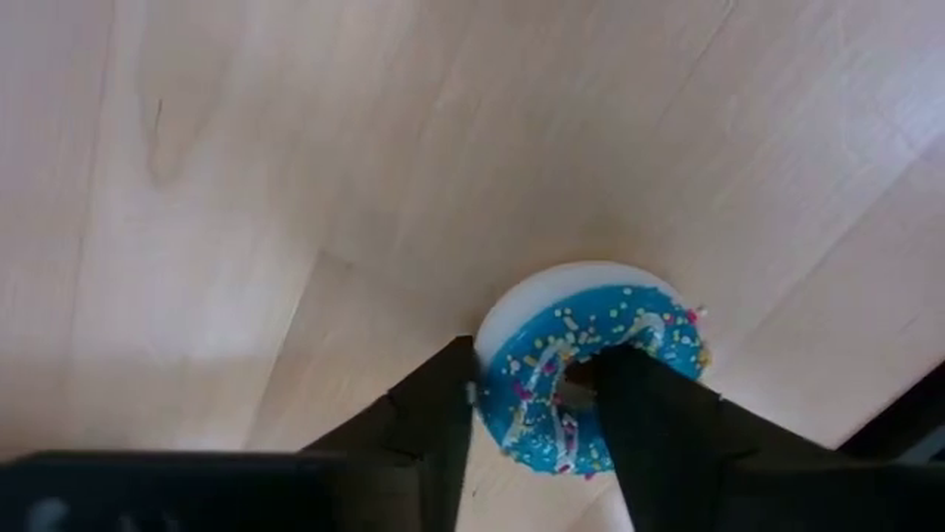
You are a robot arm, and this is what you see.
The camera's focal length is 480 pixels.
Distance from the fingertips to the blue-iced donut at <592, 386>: 19 millimetres.
